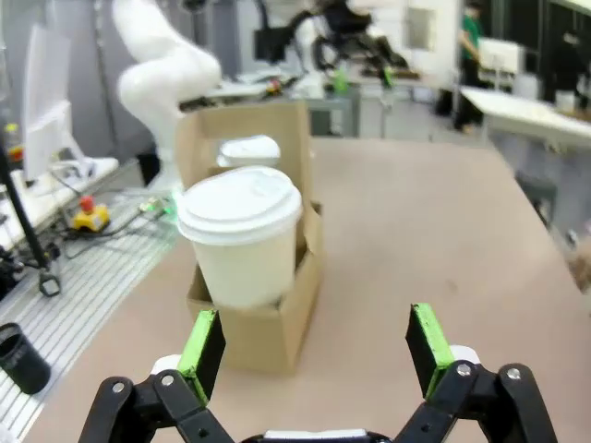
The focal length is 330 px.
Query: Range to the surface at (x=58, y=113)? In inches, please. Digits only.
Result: 31.3
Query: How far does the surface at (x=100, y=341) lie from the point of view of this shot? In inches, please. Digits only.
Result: 13.0
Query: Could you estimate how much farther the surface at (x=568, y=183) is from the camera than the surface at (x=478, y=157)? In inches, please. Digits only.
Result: 75.8
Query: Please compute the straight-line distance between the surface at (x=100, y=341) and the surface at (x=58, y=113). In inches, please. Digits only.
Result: 32.6
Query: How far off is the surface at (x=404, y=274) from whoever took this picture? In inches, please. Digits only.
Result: 15.8
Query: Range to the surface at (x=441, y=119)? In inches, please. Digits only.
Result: 168.7
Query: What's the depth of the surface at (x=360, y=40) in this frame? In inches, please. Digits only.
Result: 19.6
